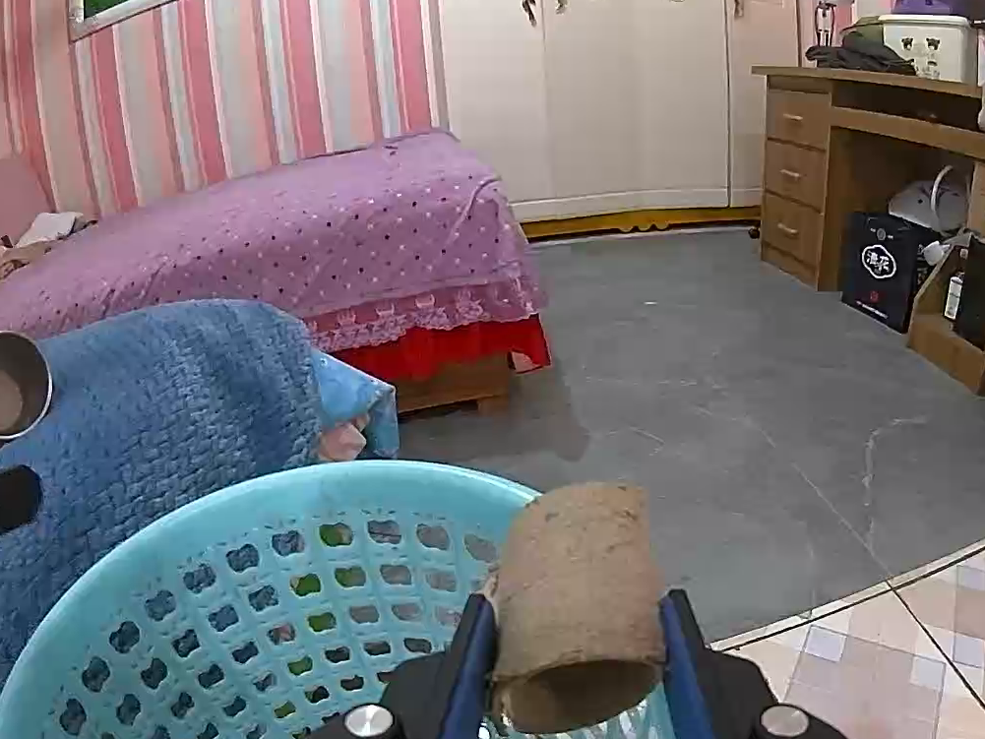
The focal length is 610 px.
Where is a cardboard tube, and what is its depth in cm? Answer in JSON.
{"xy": [577, 621], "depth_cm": 10.8}
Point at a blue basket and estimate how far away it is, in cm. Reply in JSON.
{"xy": [109, 690], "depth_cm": 18.5}
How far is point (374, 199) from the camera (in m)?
0.952
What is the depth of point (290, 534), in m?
0.245
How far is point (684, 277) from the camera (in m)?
1.960
